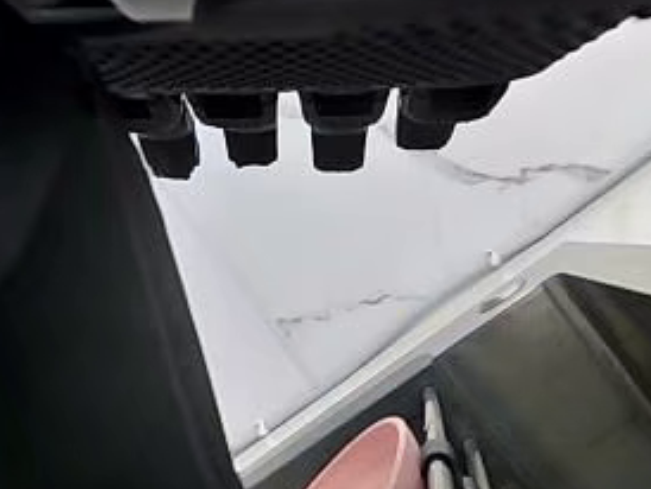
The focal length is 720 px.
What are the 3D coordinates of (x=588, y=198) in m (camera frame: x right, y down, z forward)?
(0.174, -0.031, 0.489)

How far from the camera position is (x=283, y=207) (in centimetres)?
51.5

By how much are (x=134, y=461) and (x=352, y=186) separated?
1.497 feet

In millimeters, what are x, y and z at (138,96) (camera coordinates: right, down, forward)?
(-22, -18, 85)

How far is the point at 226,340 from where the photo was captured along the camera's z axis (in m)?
0.524

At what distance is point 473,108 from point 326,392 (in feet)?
1.369

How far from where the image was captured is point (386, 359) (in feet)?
1.609

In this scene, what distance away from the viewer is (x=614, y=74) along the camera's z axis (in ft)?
1.594

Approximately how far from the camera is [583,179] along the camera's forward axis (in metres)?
0.489

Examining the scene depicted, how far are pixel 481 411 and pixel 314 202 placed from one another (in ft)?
0.737

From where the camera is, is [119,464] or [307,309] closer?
[119,464]

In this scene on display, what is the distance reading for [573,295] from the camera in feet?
1.043

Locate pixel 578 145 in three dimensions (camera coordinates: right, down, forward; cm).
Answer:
(16.7, -6.5, 49.0)

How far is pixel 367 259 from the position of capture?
0.509 meters

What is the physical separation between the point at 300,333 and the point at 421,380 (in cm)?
18.6

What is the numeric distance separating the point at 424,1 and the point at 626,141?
471mm

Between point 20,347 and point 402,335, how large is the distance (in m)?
0.464

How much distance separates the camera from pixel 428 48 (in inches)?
2.77

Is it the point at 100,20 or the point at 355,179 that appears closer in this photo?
the point at 100,20

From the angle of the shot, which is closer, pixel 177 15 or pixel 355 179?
pixel 177 15

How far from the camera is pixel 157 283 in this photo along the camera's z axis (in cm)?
6.3
